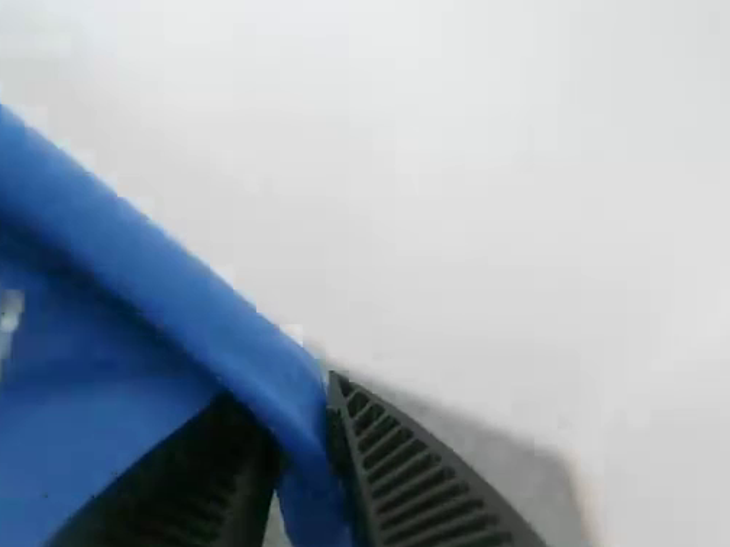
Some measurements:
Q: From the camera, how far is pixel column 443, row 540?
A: ~88 mm.
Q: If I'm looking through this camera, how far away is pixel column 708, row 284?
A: ~562 mm.
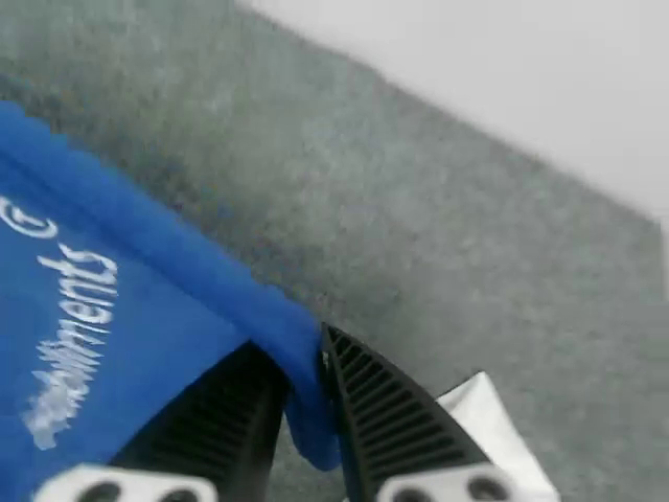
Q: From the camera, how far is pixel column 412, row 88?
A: ~466 mm.
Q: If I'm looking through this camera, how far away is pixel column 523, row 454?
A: ~365 mm.
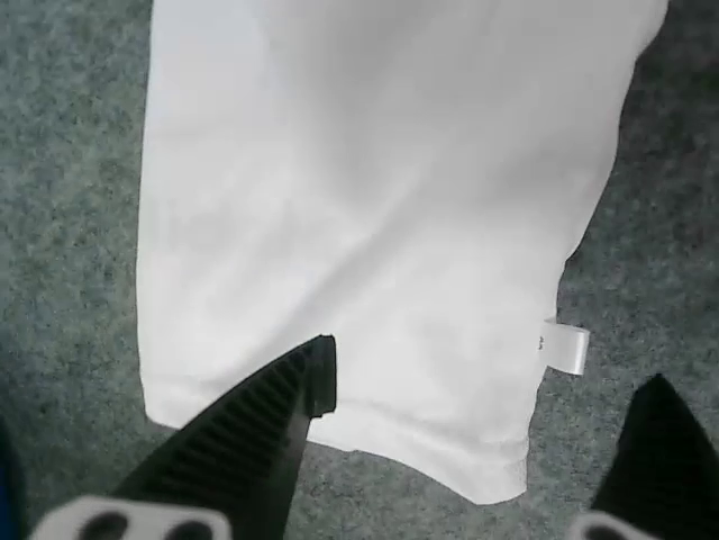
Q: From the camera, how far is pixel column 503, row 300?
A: ~178 mm.
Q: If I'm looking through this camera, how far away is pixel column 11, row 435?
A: ~240 mm.
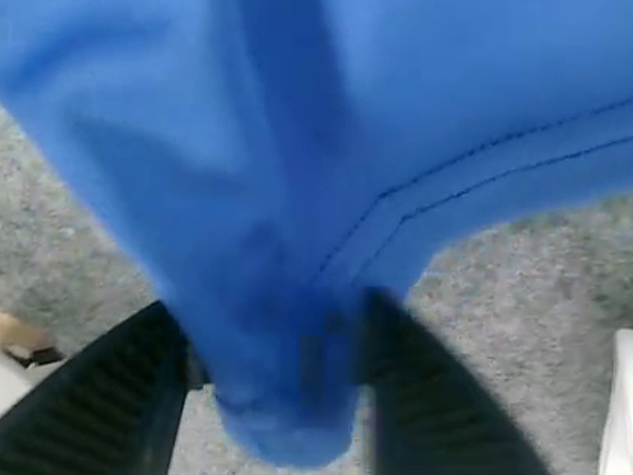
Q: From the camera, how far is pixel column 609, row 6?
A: ~127 mm.
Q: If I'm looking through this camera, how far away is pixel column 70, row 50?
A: ~121 mm.
